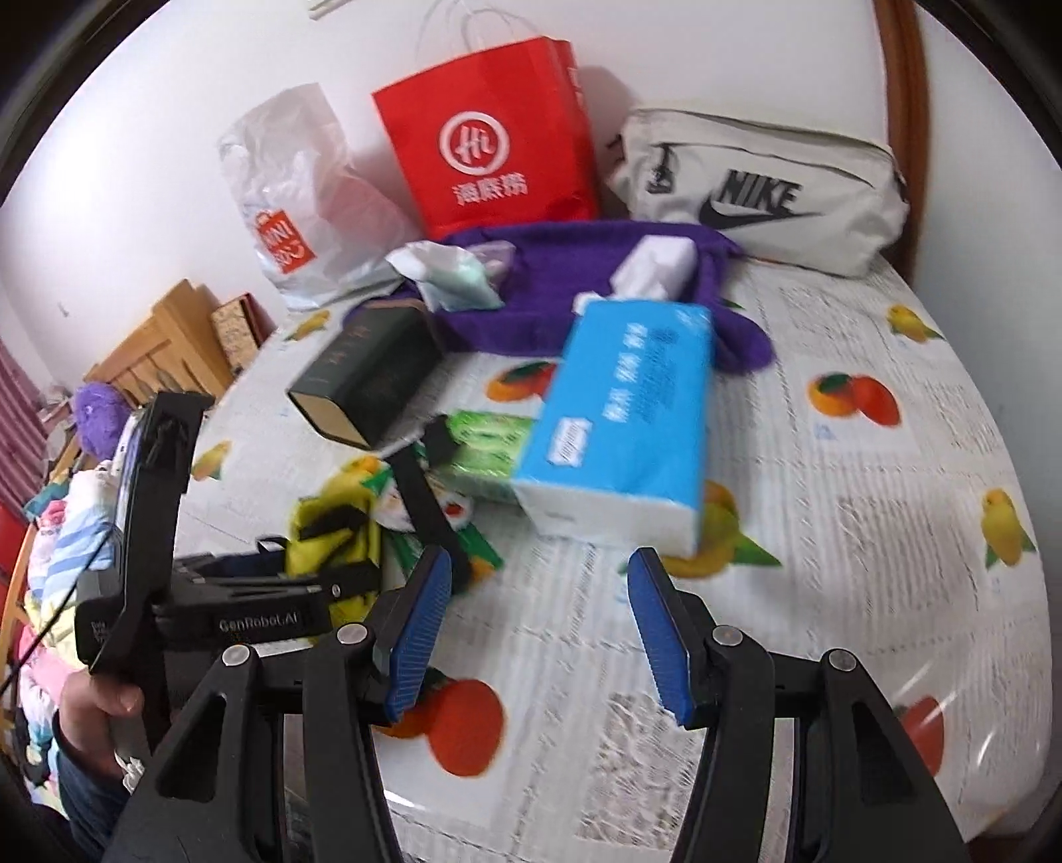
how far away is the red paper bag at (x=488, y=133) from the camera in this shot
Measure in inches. 14.4
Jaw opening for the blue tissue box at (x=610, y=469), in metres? 0.084
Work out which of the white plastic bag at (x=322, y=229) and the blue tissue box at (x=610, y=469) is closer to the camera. blue tissue box
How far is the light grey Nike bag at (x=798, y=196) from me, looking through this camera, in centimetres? 30.3
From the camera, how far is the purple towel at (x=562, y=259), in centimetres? 43.6
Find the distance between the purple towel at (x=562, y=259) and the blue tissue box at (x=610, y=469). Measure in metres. 0.343
